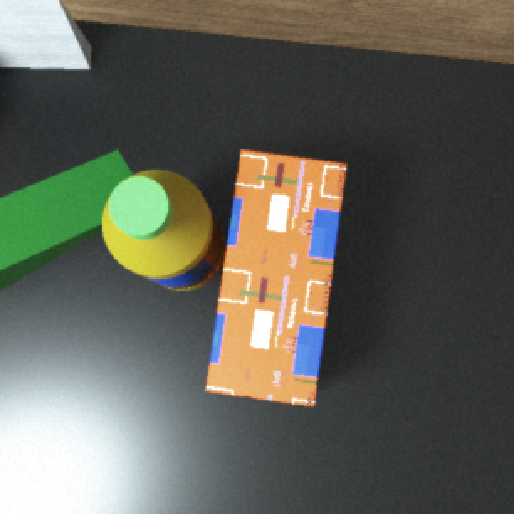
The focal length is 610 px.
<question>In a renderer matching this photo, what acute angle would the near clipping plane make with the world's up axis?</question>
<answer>81 deg</answer>
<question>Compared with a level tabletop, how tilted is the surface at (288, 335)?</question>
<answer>0 deg</answer>
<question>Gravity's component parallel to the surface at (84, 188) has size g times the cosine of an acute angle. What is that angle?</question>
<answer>70 deg</answer>
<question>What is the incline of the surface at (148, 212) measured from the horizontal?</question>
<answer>0 deg</answer>
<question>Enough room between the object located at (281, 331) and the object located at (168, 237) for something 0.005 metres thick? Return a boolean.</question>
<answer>true</answer>
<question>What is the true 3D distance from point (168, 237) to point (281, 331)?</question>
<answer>0.083 metres</answer>
